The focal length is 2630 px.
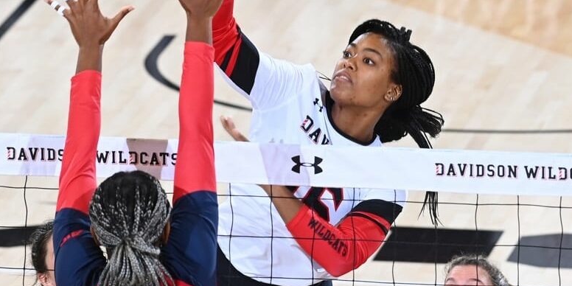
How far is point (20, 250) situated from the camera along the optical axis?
16.3 m

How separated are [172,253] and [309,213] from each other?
1.85 meters

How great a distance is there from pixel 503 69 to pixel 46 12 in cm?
455

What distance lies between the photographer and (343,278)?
50.8 ft

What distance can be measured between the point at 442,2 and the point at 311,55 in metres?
2.71

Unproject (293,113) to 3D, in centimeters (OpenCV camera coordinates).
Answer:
(3, -11, 1017)

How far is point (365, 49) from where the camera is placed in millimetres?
10244

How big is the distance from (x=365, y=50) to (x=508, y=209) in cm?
733

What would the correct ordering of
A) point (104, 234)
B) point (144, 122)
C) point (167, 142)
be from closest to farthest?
1. point (104, 234)
2. point (167, 142)
3. point (144, 122)

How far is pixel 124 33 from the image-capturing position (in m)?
22.9

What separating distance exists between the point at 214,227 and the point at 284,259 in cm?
279

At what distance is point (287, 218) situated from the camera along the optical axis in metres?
9.09

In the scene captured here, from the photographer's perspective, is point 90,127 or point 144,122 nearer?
point 90,127

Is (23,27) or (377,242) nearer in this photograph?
(377,242)

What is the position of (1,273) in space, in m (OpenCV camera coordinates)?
(-1.70, 0.78, 15.68)

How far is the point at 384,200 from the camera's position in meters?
9.90

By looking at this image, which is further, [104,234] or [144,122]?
[144,122]

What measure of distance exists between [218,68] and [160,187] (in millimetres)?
3081

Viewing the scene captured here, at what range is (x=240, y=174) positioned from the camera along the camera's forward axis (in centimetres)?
917

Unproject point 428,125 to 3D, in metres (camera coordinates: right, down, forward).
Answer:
(0.57, -0.07, 10.50)

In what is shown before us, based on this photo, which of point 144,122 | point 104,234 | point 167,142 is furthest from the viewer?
point 144,122

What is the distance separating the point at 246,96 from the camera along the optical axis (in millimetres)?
10227

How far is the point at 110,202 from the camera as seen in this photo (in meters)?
7.13
